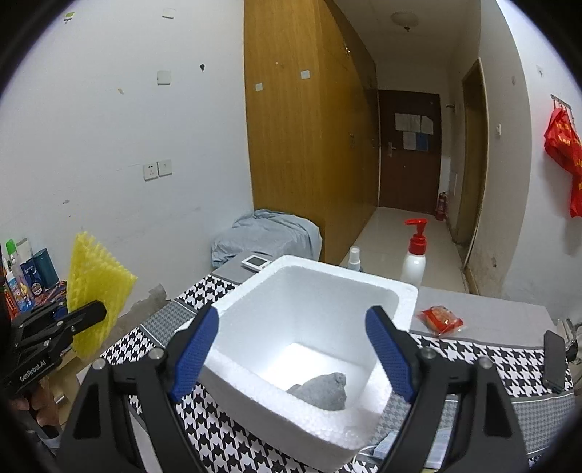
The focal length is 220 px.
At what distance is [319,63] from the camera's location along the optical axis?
102.2cm

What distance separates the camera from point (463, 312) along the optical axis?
0.35 meters

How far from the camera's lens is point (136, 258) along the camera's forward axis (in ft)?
3.08

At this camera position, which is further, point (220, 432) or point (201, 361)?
point (220, 432)

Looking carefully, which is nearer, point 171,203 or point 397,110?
point 171,203

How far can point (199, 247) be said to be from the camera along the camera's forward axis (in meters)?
1.31

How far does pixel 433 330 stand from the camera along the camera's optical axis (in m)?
0.33

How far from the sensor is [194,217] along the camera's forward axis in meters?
1.24

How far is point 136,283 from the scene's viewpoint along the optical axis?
95.2cm

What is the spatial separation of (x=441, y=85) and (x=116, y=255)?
4.30 metres

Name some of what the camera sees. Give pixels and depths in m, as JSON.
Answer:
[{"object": "foam box", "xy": [407, 291], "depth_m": 0.202}, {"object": "grey cloth", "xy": [322, 391], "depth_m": 0.219}]

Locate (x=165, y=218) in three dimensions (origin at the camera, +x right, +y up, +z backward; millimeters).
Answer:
(-680, 156, -1061)

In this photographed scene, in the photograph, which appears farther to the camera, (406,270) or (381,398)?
(406,270)

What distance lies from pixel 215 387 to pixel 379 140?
3832 millimetres

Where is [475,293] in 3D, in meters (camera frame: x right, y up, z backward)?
(1.432, -0.357, -1.273)

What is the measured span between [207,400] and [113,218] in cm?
96.3

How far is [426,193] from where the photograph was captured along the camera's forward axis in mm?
3099

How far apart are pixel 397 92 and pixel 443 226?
2235mm
